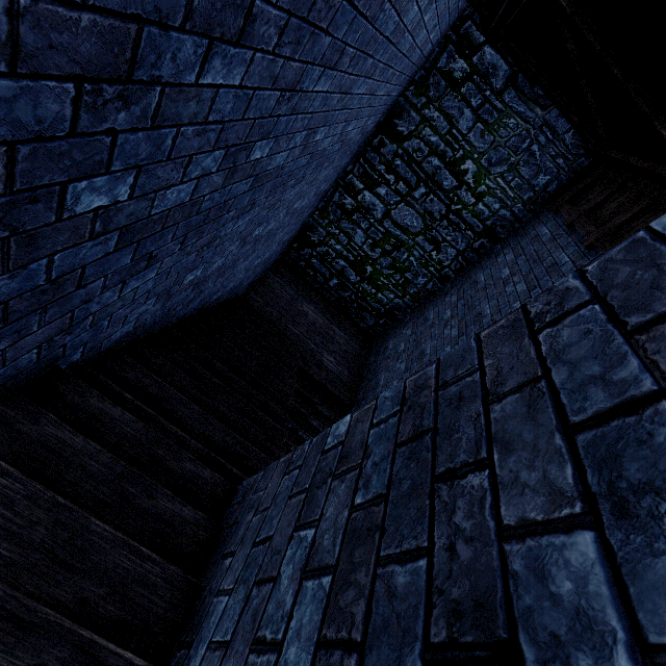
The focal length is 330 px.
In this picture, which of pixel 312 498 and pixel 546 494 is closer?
pixel 546 494

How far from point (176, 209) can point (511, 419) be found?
2138 millimetres

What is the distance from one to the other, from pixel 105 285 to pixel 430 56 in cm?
783

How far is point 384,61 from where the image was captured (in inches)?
153

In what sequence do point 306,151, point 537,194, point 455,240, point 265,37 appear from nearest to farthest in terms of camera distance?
1. point 265,37
2. point 306,151
3. point 537,194
4. point 455,240

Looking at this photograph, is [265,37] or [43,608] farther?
[265,37]

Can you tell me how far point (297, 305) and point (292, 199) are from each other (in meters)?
4.54

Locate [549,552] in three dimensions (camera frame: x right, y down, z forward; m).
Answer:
(0.39, 0.39, 0.60)

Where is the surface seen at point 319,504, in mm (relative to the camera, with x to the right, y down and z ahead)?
(-53, 701, 1363)

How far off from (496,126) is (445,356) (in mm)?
7826

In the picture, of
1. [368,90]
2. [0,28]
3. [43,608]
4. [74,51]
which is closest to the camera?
[0,28]

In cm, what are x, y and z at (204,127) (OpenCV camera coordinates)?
(-66, -105, 170)

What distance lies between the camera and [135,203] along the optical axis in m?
1.66

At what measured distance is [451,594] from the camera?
0.69 metres

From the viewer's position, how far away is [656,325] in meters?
0.73

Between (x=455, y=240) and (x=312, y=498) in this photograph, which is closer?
(x=312, y=498)

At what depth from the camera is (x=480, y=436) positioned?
0.92 metres

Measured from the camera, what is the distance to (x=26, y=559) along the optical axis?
1.42m

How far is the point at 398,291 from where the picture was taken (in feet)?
32.1

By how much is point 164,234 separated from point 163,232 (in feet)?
0.12

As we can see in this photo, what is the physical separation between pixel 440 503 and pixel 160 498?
1814 mm

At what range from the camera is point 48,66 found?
2.88 feet

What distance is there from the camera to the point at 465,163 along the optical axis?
7.57 meters
